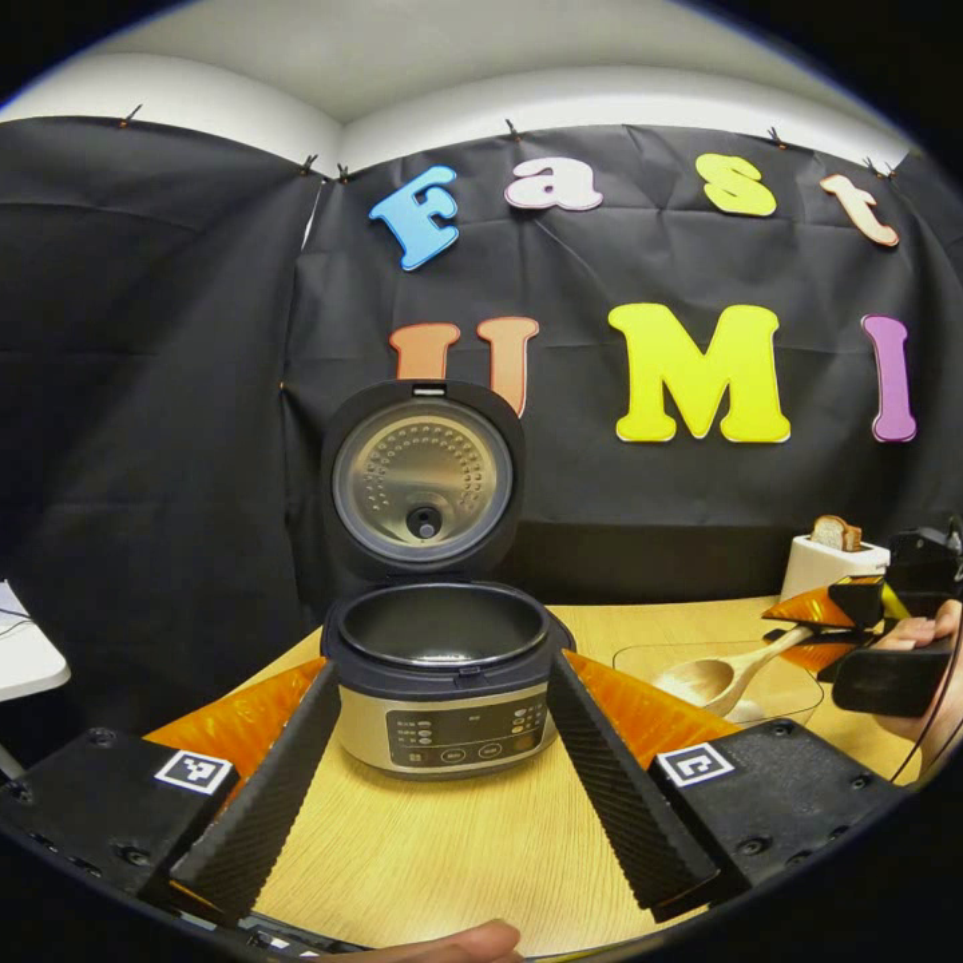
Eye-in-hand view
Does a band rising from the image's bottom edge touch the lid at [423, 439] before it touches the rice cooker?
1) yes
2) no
2
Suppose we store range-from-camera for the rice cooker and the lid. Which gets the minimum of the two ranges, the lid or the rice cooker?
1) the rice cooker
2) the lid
1
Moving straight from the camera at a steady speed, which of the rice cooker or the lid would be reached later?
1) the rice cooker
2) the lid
2
